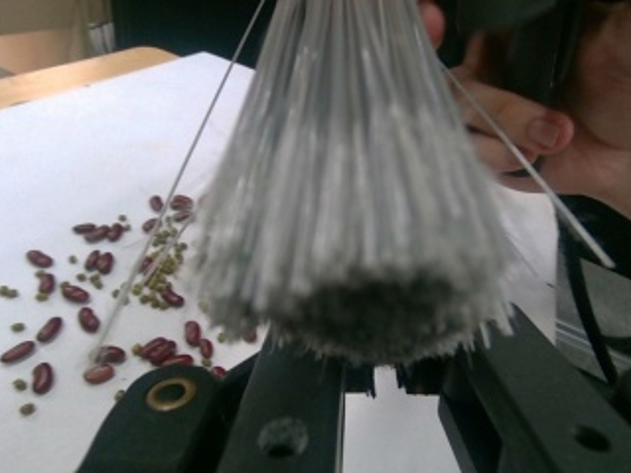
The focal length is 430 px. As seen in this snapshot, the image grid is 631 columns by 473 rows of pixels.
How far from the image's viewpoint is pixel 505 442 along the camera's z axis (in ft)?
0.19

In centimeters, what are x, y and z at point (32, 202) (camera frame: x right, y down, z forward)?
(-19.9, -2.4, 30.6)

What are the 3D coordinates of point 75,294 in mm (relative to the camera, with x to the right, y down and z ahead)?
(-134, 33, 244)

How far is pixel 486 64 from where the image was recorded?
0.559 feet

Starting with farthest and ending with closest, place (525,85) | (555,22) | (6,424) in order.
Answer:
(6,424)
(525,85)
(555,22)

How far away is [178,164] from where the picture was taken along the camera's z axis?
1.233 feet

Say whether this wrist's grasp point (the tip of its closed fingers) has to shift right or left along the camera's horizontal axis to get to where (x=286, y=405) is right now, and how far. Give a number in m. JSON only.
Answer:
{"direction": "left", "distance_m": 0.017}

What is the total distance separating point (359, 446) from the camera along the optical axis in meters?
0.21

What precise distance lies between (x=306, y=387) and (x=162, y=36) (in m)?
1.41

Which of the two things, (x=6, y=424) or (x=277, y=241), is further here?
(x=6, y=424)

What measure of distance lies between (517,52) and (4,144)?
382mm

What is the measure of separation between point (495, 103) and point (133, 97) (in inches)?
16.00

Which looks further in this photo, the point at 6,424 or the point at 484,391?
the point at 6,424

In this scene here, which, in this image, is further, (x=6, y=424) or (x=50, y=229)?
(x=50, y=229)

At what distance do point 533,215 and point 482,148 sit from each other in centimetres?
26.0

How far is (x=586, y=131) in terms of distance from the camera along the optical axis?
0.613ft

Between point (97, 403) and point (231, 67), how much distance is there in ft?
1.57

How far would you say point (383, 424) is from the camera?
0.22 metres

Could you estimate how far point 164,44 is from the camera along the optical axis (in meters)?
1.27

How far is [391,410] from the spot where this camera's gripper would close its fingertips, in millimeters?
148

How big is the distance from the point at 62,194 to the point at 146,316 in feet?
0.45

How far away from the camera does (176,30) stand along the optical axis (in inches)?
47.59

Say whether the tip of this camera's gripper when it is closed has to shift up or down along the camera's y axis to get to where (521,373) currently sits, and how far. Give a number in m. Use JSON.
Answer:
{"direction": "down", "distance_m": 0.018}

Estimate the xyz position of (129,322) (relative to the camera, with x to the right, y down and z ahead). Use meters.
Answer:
(-0.104, 0.048, 0.242)

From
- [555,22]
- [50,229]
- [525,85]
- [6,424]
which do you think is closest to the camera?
[555,22]

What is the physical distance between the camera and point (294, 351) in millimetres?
68

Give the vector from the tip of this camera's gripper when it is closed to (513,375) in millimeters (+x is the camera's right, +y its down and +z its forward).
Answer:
(15, 18, -52)
